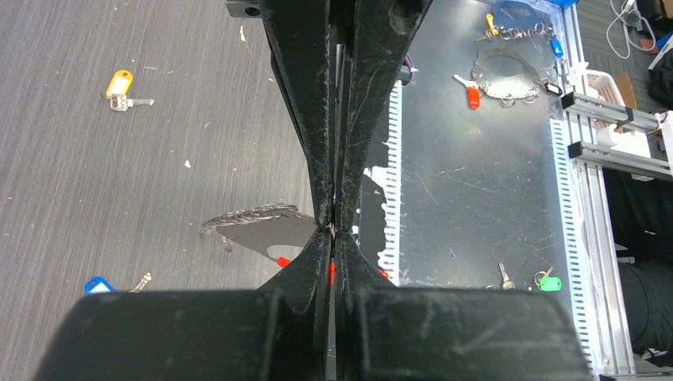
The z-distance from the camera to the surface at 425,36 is 658 mm.
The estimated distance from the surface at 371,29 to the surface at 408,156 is 500 mm.
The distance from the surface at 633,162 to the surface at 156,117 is 901 mm.
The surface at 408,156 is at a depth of 574 mm.
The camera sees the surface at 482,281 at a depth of 553 mm.
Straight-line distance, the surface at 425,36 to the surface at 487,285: 470 mm.
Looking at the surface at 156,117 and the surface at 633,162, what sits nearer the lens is the surface at 156,117.
